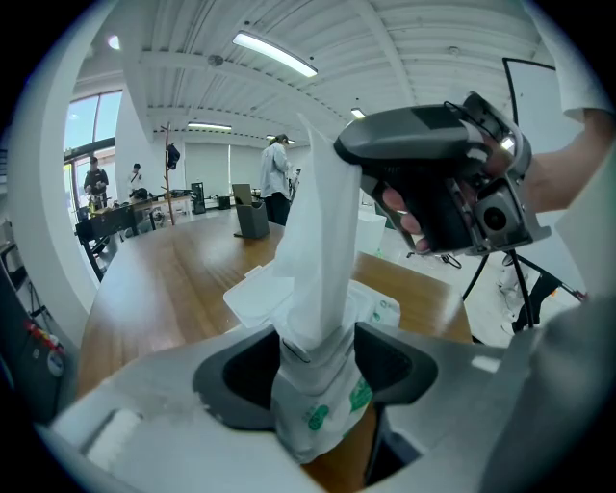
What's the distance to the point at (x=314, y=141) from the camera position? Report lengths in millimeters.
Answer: 76
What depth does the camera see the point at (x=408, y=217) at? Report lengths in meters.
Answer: 0.101
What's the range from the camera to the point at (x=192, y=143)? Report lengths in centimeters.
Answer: 329.7
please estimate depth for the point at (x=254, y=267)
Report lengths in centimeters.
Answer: 28.0
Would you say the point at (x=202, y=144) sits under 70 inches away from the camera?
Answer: no
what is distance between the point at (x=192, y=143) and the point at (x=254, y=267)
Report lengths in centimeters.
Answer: 597.1
